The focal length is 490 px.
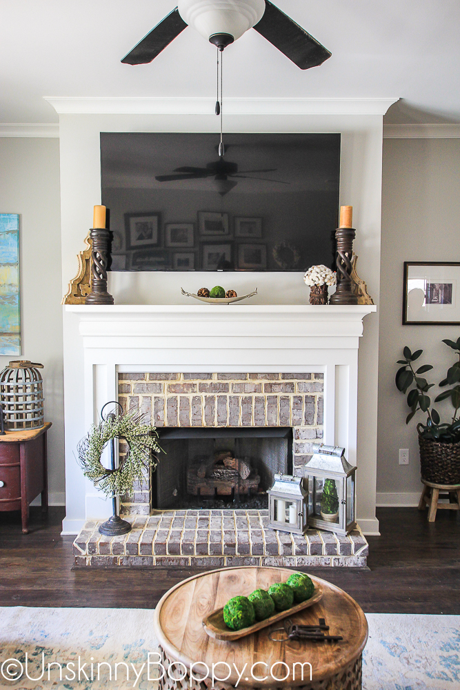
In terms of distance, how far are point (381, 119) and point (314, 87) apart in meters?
0.52

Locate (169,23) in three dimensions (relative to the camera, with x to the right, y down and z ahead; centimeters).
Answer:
(-20, -108, 165)

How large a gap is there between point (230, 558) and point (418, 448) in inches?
66.6

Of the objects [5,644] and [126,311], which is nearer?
[5,644]

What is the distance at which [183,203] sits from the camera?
299 centimetres

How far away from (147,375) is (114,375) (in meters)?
0.20

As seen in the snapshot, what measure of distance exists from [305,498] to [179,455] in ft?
2.80

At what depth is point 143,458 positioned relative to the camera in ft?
9.20

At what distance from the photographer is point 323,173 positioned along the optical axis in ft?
9.77

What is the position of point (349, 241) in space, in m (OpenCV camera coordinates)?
(0.70, -0.61, 2.88)

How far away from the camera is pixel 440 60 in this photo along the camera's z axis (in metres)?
2.47

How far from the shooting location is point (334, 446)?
9.43 ft

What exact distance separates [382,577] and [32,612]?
1786 mm

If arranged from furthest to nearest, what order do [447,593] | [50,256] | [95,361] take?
[50,256]
[95,361]
[447,593]

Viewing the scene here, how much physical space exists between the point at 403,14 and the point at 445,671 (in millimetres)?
2680

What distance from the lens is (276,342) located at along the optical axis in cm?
296

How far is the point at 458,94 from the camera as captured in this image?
113 inches

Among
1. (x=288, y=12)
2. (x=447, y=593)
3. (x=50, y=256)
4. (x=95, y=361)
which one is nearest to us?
(x=288, y=12)

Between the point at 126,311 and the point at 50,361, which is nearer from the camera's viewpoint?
the point at 126,311

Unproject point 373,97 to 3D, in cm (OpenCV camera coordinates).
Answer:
(86, -149, 295)

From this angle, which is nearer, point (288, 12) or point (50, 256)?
point (288, 12)

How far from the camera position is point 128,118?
3049 mm

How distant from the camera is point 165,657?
152cm
